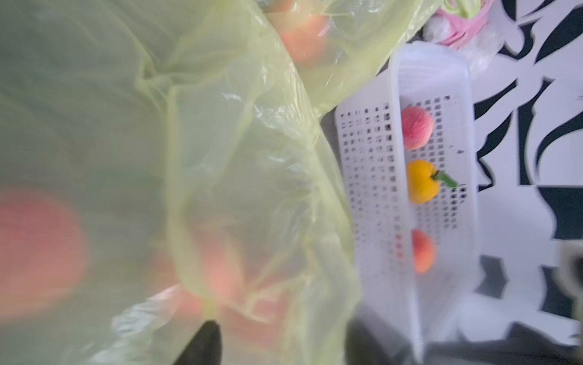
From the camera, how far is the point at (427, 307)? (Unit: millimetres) Its depth is about 398 millimetres.
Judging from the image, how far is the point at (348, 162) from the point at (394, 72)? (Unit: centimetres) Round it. ~12 centimetres
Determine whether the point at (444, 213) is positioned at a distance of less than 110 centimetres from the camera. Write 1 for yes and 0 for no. 1
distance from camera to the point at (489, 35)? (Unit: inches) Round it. Depth: 22 inches.
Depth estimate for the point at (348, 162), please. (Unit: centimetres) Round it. About 35 centimetres.
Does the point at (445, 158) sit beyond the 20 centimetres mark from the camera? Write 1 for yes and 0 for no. 1
